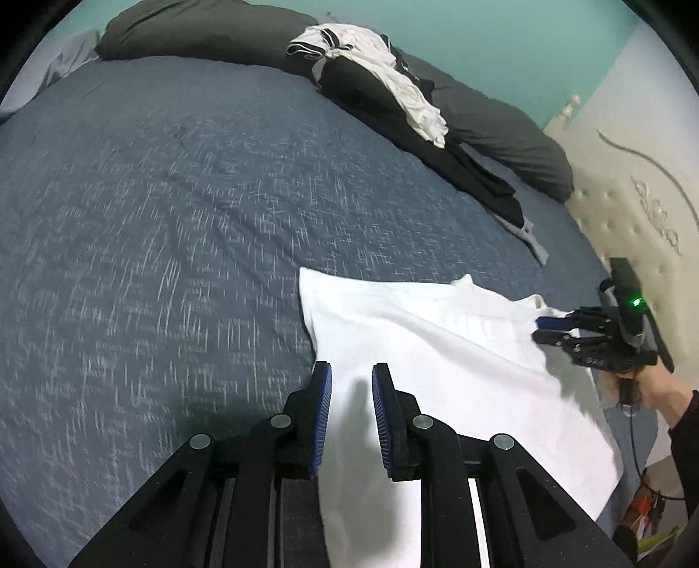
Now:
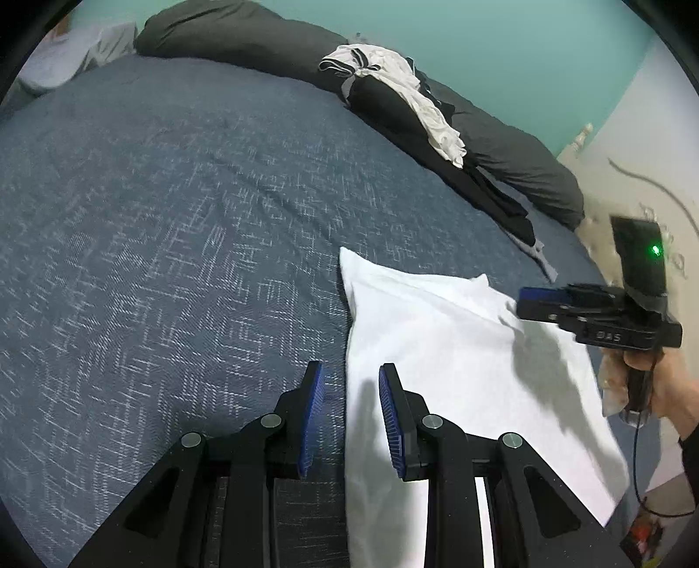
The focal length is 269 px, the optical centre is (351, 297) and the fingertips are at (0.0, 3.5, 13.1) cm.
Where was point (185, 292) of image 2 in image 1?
[146, 345]
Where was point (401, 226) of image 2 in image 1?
[375, 227]
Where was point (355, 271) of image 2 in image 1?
[316, 296]
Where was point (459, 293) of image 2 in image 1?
[440, 302]
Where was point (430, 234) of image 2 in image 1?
[410, 231]
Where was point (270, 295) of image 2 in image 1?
[230, 337]
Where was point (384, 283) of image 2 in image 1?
[354, 305]
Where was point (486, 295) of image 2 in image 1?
[471, 298]
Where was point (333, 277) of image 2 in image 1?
[296, 304]
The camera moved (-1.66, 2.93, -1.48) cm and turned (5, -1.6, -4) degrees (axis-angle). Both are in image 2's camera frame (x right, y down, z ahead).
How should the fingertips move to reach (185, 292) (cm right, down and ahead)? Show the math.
Same point in image 1: (146, 345)
Lens distortion: too large to triangulate
Depth ≈ 12.2 cm
Right of the camera ≈ -8.7 cm
Down from the camera ≈ -0.3 cm
Offset = (right, down, depth) − fingertips = (-8.7, -0.3, 12.2) − (0.0, 3.5, 13.1) = (-8.7, -3.8, -0.9) cm
Is that point where the fingertips would close? no
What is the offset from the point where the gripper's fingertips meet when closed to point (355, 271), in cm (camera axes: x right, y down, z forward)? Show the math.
Same point in image 1: (316, 296)
Lens distortion: small
Corrected for the turn = (316, 296) rotated by (-5, 1.6, 4) degrees = (323, 317)
Shift in y = 317 − 271 = 46 px
Pixels from centre = 317 − 297 = 20 px
Depth = (focal length × move down − pixels from centre × move ahead) ÷ shift = (269 × 2.93 − 20 × (-1.48)) ÷ 46 = (788.17 − (-29.6)) ÷ 46 = 817.77 ÷ 46 = 17.8 cm
Right of the camera = (x − centre x) × depth ÷ focal length = (355 − 351) × 17.8 ÷ 269 = 0.3 cm
Down from the camera = (y − centre y) × depth ÷ focal length = (271 − 297) × 17.8 ÷ 269 = -1.7 cm
Offset = (right, down, depth) − fingertips = (0.3, -1.7, 17.8) − (0.0, 3.5, 13.1) = (0.3, -5.2, 4.7) cm
Is that point where the fingertips would close? no
